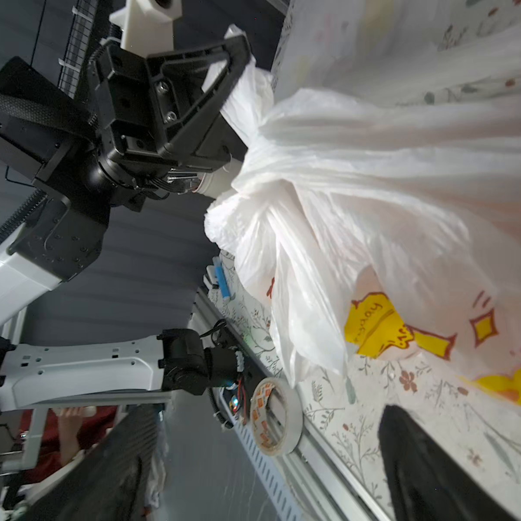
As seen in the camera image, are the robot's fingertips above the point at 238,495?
yes
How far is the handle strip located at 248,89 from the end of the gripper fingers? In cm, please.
approximately 16.6 cm
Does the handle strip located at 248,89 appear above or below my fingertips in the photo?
above
